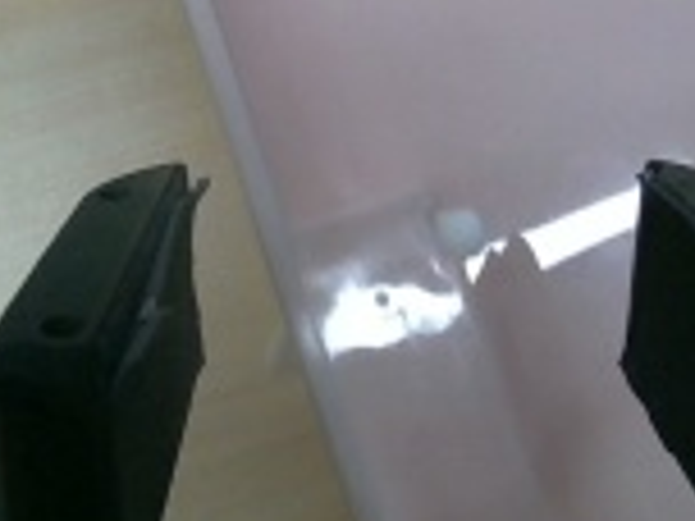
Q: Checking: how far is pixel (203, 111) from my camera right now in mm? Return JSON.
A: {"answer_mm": 206}
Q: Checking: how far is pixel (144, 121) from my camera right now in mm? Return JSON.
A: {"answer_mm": 203}
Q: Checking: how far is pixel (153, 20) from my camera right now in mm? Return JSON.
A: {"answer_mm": 204}
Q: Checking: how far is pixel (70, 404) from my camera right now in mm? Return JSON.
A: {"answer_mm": 72}
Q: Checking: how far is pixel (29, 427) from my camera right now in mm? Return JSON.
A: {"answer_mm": 73}
